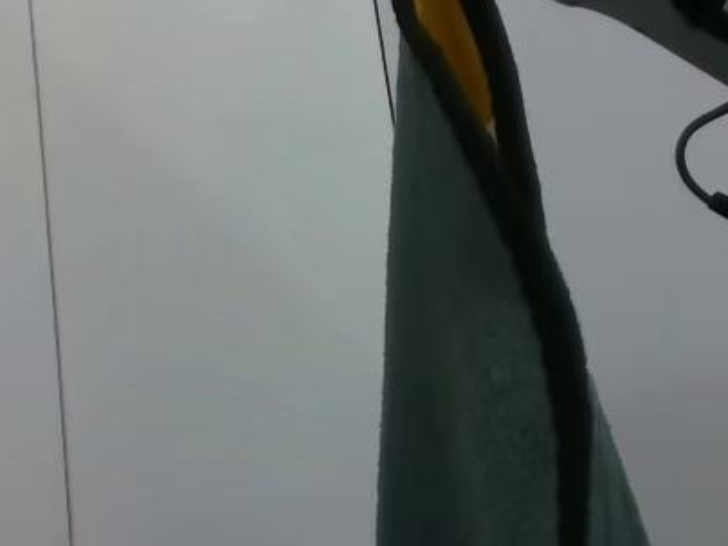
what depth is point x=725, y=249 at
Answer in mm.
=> about 837 millimetres
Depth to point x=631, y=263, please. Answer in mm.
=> about 870 millimetres
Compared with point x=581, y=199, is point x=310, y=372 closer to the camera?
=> yes
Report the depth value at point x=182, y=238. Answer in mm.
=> about 697 millimetres
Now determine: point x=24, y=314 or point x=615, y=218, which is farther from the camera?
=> point x=615, y=218
